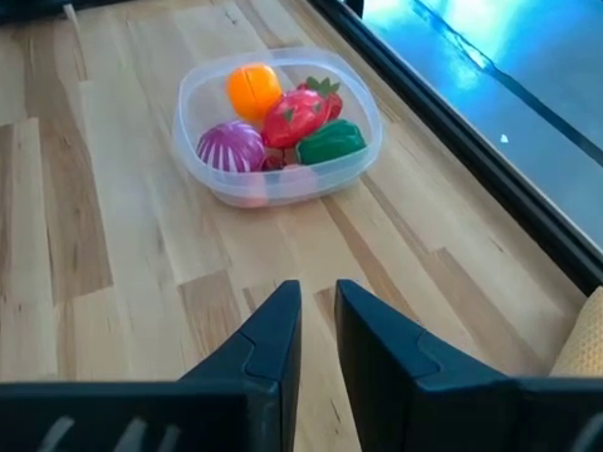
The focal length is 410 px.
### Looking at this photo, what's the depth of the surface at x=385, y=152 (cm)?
It's about 38.9 cm away.

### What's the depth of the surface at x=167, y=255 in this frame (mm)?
That's 316 mm.

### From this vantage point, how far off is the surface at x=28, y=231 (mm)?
The surface at x=28, y=231 sits about 325 mm away.

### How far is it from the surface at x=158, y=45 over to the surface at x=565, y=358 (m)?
Looks like 0.512 m.

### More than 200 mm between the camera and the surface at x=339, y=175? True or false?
True.

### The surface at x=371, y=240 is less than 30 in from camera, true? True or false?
True.

